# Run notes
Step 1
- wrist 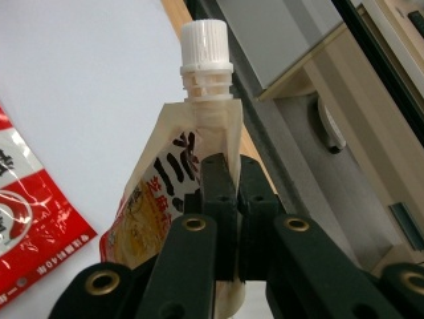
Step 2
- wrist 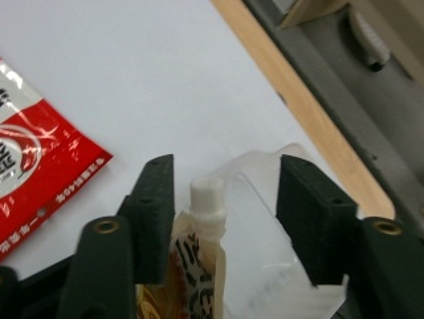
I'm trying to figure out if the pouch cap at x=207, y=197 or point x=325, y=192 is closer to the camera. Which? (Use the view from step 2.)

point x=325, y=192

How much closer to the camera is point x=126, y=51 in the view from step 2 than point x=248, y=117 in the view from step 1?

47.7 inches

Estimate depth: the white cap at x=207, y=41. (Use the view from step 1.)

4.0 inches

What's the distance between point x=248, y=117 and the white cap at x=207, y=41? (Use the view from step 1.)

58.6 inches

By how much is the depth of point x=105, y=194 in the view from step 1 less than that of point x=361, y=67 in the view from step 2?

51.1 inches

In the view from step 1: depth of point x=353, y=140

53.6 inches

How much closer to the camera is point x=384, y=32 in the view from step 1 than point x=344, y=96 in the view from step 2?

12.9 inches

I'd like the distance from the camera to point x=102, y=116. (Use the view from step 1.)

15.4 inches

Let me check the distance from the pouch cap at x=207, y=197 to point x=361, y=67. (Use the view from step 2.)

71.3 inches

